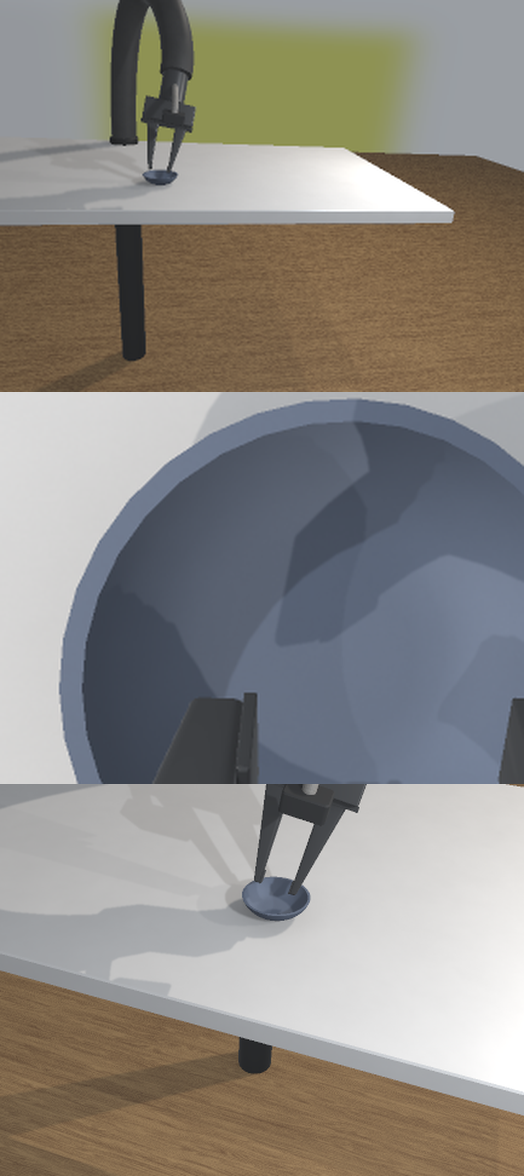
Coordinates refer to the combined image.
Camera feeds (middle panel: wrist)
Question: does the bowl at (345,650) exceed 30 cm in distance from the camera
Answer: nope

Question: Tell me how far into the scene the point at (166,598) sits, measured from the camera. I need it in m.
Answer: The point at (166,598) sits about 0.134 m away.

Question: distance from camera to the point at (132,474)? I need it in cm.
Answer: Depth: 13.9 cm.

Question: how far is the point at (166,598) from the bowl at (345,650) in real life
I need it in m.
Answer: That's roughly 0.030 m.

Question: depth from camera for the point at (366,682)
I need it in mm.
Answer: Close to 144 mm.

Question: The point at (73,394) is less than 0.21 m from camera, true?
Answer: yep

